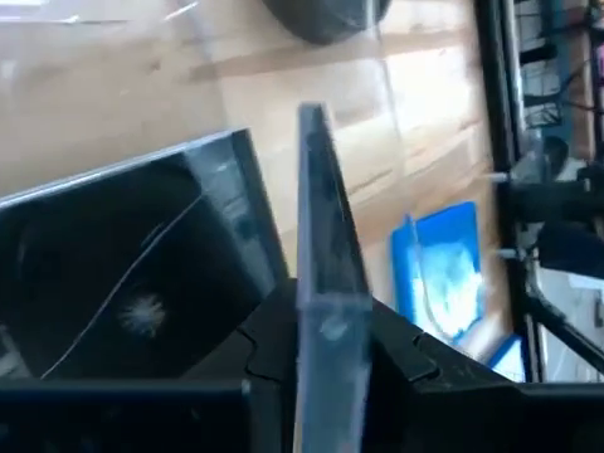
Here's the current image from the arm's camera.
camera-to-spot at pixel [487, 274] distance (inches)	21.2
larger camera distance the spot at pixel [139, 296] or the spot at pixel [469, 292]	spot at pixel [469, 292]
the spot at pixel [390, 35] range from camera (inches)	13.7
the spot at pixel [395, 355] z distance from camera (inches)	2.7
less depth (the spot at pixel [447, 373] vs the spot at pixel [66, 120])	spot at pixel [447, 373]
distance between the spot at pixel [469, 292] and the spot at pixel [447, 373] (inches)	17.0
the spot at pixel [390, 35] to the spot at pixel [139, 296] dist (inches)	11.8
